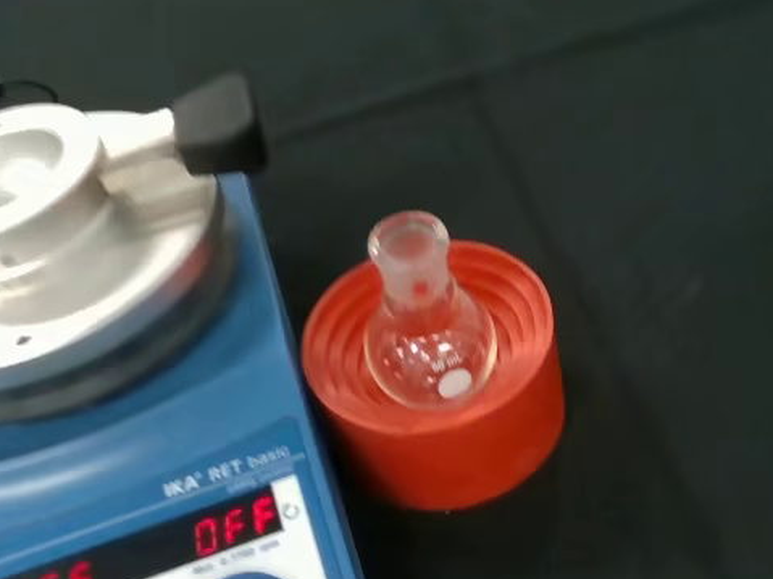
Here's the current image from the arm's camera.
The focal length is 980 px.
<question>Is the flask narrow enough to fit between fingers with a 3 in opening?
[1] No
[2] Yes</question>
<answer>[2] Yes</answer>
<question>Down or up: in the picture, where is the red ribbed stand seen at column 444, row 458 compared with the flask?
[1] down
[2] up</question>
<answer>[1] down</answer>
